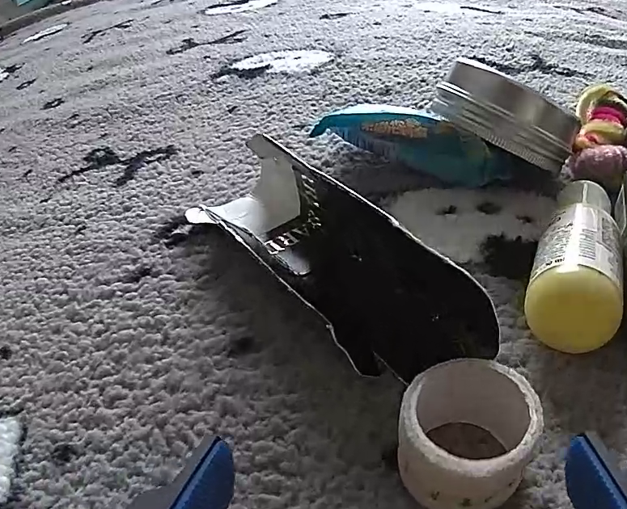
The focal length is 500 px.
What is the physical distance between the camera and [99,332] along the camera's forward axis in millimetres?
172

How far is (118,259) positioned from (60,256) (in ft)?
0.123

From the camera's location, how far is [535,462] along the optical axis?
0.374ft

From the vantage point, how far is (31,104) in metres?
0.422

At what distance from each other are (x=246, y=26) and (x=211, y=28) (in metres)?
0.044

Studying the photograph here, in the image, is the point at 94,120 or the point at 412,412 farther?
the point at 94,120

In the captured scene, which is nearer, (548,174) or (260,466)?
(260,466)

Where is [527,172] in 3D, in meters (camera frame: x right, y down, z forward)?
(0.090, -0.037, 0.199)

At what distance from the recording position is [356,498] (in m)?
0.115

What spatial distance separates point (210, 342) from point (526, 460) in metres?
0.104

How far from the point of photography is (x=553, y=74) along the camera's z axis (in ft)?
1.046

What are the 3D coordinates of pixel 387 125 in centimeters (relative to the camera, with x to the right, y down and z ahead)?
(3.1, -5.7, 21.4)

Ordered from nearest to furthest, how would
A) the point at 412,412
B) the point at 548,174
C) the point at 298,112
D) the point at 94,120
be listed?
the point at 412,412 < the point at 548,174 < the point at 298,112 < the point at 94,120

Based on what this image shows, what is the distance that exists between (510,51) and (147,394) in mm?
361

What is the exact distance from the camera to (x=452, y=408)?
12.1 cm

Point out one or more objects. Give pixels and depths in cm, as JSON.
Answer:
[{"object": "bed", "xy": [95, 306], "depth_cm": 18.3}, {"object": "small white tape roll", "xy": [472, 435], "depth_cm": 12.3}, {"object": "torn black wrapper", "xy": [370, 282], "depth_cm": 13.6}, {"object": "small yellow bottle", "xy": [577, 274], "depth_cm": 13.1}]

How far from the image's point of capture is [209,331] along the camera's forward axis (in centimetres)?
16.4

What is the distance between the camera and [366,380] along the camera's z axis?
0.467 feet
